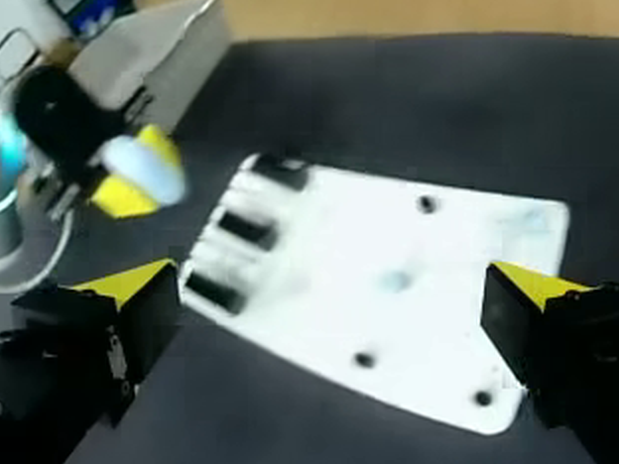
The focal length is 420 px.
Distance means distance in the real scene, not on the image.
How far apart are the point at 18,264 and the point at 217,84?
43.8 centimetres

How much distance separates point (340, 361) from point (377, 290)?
0.058 metres

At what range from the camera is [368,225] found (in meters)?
0.322

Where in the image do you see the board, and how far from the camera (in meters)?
(395, 280), 0.285 meters

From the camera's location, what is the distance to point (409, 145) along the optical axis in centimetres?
34.2

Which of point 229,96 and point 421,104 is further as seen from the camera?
point 229,96

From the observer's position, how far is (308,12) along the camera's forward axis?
6.208ft

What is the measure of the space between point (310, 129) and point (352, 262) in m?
0.158

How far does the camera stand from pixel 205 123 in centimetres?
49.4

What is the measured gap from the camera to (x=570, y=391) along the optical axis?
0.070 metres

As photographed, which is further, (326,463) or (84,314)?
(326,463)

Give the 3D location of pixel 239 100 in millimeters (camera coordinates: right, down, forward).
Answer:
(-87, -157, 487)

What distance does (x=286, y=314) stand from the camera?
1.050ft

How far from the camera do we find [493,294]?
0.361 ft

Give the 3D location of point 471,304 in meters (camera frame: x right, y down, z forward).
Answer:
(0.102, 0.051, 0.258)

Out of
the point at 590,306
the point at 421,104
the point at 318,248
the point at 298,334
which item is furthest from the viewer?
the point at 421,104

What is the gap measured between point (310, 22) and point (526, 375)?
6.681ft

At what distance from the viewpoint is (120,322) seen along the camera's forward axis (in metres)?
0.086
